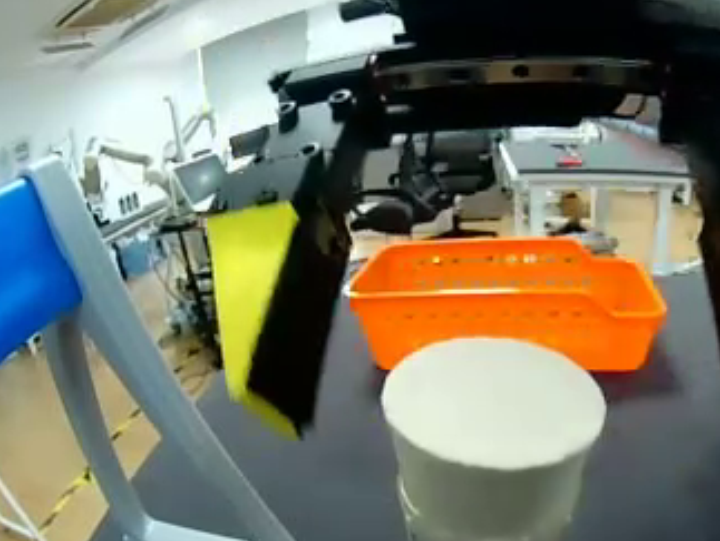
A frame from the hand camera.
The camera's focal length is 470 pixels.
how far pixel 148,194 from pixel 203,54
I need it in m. They're about 3.285 m apart.
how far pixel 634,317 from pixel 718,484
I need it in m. They're about 0.159 m apart.
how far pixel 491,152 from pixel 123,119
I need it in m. They're about 4.177 m apart.
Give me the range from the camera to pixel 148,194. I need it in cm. Roughly 357.4 cm from the viewpoint.
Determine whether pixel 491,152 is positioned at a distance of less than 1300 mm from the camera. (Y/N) N
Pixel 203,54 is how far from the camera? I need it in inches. Its depth is about 228.8 in.
